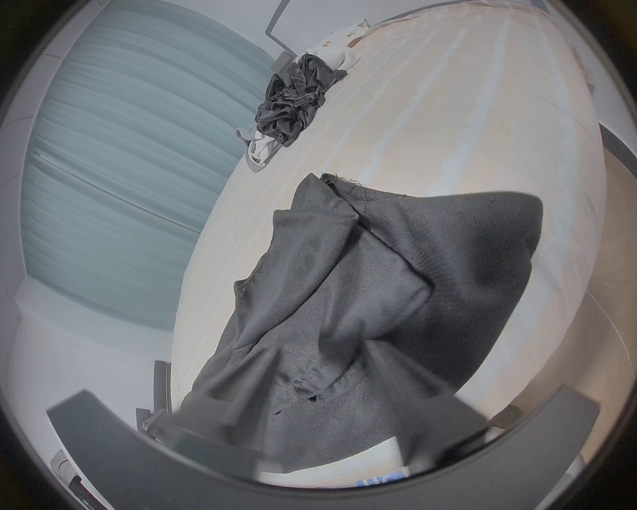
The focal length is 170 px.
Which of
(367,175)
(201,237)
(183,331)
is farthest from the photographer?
(201,237)

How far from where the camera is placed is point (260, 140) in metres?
0.382

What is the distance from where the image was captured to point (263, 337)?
14.8cm

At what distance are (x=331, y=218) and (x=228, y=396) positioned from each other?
126 mm

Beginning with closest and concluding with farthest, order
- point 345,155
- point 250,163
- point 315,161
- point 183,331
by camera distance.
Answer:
point 345,155 < point 315,161 < point 250,163 < point 183,331

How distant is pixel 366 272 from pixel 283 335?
0.086 metres

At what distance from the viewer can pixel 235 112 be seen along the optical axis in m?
1.071

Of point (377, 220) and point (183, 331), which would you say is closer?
point (377, 220)

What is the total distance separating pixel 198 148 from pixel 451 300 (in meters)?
1.732

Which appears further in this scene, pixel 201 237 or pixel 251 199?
pixel 201 237

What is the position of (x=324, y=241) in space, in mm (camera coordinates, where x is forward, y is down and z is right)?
(126, -10, 5)

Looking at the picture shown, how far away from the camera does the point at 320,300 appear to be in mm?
118

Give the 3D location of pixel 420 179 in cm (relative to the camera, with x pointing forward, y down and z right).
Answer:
(10.7, -5.5, 7.4)

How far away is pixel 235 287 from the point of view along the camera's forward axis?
8.04 inches

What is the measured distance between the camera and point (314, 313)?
0.395 feet

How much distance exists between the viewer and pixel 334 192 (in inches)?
5.91

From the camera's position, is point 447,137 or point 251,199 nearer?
point 447,137

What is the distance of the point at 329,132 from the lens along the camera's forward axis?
0.233 metres

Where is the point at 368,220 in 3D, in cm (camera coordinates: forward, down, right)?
(11.7, -2.5, 3.5)

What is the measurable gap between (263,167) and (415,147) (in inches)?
16.42

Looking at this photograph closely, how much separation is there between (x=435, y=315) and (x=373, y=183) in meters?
0.114

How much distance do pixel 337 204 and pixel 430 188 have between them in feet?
0.231

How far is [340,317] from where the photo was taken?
0.115 meters
